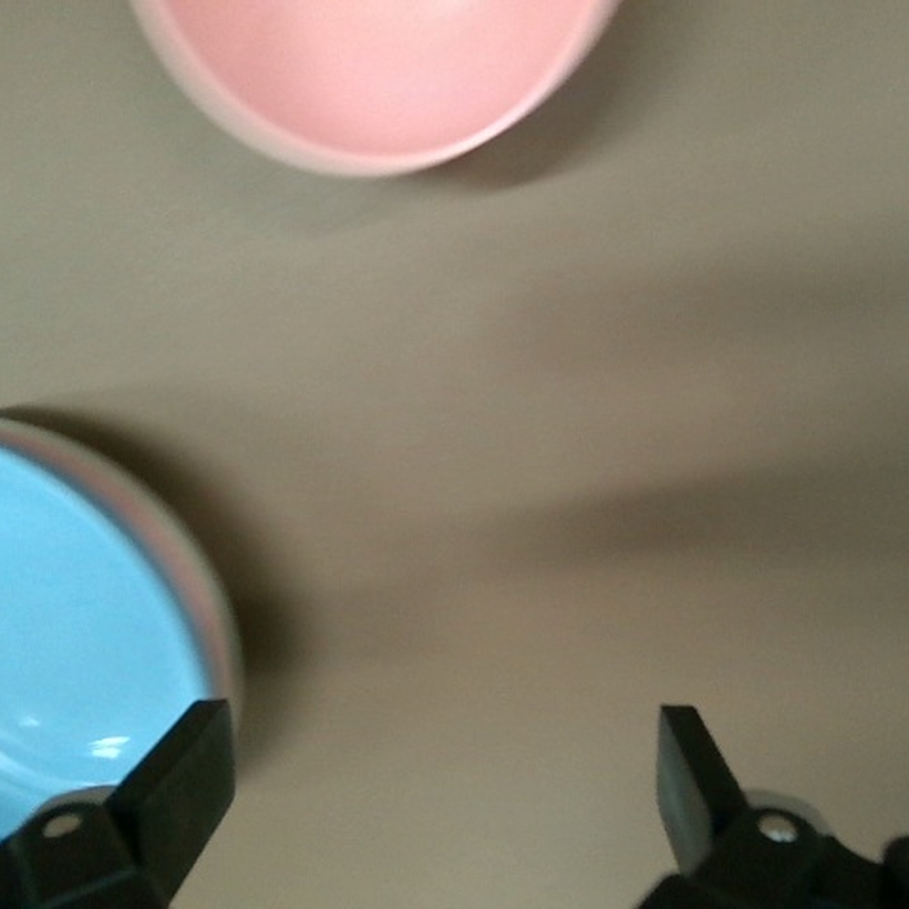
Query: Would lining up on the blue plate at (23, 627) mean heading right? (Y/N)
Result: N.
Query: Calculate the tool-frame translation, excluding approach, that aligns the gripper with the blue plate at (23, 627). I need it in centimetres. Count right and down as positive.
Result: -18.5, 2.7
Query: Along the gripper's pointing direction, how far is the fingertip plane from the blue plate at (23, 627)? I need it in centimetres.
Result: 13.6
